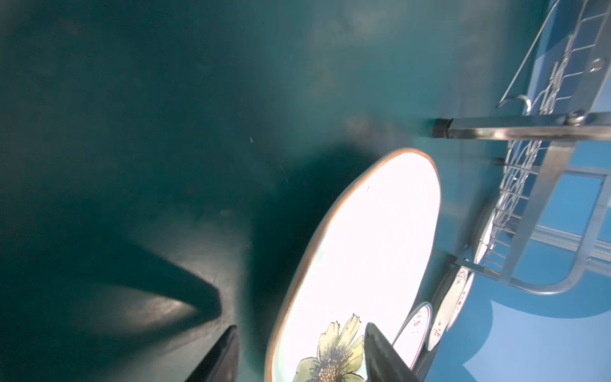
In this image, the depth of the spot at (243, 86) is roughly 0.077 meters.
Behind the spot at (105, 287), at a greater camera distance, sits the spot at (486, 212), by 0.388 meters.
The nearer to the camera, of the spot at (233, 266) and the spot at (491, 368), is the spot at (233, 266).
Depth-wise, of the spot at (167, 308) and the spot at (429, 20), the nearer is the spot at (167, 308).
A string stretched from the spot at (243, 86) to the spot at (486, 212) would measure 0.565 meters.
